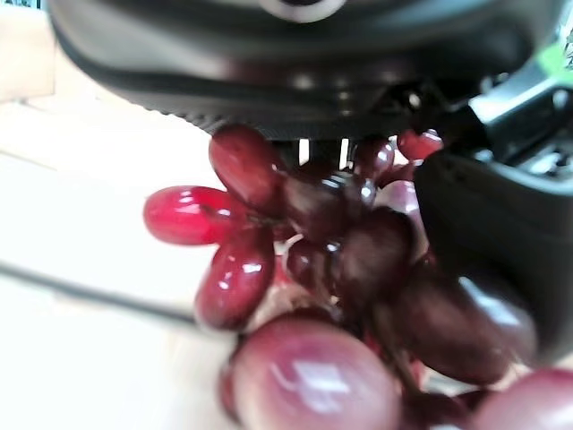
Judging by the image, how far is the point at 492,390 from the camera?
0.06 metres

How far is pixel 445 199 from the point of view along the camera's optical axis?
0.07 metres

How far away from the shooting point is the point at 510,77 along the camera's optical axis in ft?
0.19

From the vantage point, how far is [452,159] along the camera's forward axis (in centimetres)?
6.6

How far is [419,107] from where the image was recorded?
0.06 metres

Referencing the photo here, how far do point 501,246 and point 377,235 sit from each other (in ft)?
0.10

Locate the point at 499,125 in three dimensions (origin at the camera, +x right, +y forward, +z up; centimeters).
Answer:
(4.5, 6.1, 2.2)

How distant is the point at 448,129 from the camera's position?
0.216 ft

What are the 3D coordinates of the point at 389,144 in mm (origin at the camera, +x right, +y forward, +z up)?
(30, 90, 26)

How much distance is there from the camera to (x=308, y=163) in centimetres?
8.0

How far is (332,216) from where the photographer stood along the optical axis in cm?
7.7

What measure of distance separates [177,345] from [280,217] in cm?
8.2

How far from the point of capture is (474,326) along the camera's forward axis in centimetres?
6.3

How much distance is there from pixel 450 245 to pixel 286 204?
0.154ft

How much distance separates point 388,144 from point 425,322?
5.6cm

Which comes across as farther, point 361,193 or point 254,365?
point 361,193

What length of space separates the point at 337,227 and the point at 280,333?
0.03 m

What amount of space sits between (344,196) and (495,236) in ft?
0.13

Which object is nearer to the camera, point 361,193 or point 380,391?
point 380,391

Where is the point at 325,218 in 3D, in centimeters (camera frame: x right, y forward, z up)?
(0.7, 7.8, 0.2)
